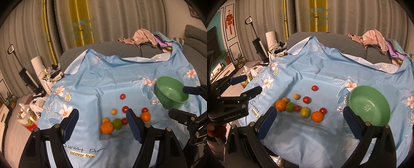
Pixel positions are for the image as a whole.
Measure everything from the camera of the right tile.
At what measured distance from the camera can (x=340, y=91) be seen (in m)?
0.36

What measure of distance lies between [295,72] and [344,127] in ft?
1.18

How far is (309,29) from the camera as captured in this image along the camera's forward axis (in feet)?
3.08

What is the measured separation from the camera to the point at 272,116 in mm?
89

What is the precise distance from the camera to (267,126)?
7.3 centimetres

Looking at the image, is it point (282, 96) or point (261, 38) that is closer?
point (282, 96)

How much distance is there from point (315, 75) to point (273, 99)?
0.814ft

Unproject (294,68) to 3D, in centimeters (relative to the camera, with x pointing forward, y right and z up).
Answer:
(46.9, -9.9, 9.5)

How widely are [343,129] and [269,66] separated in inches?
23.35

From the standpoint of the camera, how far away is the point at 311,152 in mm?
181

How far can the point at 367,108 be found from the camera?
279 mm

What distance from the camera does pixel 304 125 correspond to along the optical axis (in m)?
0.26

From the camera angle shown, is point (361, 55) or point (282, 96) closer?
point (282, 96)

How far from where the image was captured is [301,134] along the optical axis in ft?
0.75

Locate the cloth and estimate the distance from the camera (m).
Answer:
[323, 69], 0.487 m

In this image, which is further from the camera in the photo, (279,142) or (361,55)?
(361,55)

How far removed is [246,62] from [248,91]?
255.8 cm

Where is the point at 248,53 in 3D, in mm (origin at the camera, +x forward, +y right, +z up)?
(1575, -1736, 858)
